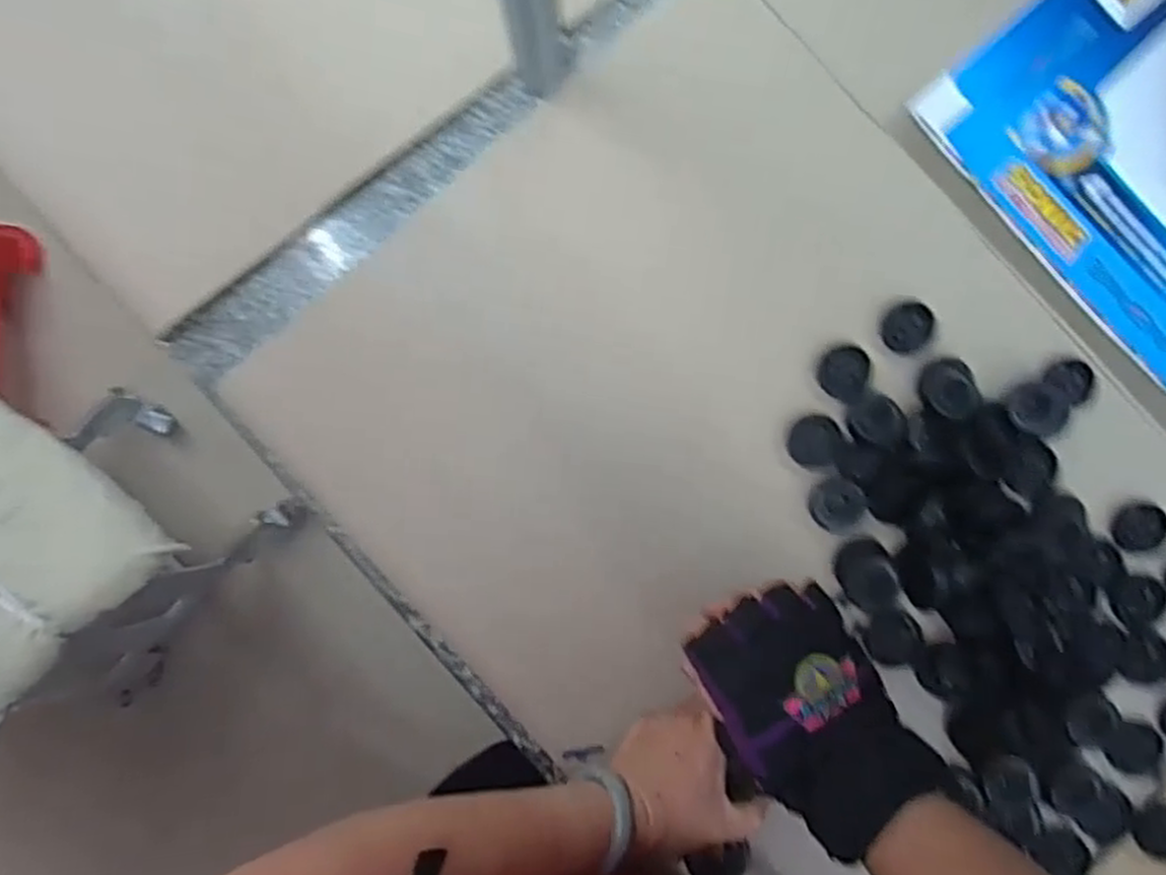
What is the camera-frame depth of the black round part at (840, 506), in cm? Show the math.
Edges: (807, 506), (867, 506)
Actual size across the view ≈ 4.7 cm
Size in the image = 867 − 807 = 60 px
Focal length ≈ 790 px
Depth = focal length × actual size ÷ size in the image = 790 × 4.7 ÷ 60 = 61.9 cm
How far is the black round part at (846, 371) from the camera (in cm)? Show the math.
Edges: (846, 344), (846, 405)
Actual size across the view ≈ 4.9 cm
Size in the image = 405 − 344 = 61 px
Depth = focal length × actual size ÷ size in the image = 790 × 4.9 ÷ 61 = 63.5 cm
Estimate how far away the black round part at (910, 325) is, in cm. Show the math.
Edges: (877, 328), (936, 328)
Actual size across the view ≈ 4.7 cm
Size in the image = 936 − 877 = 59 px
Depth = focal length × actual size ÷ size in the image = 790 × 4.7 ÷ 59 = 62.9 cm
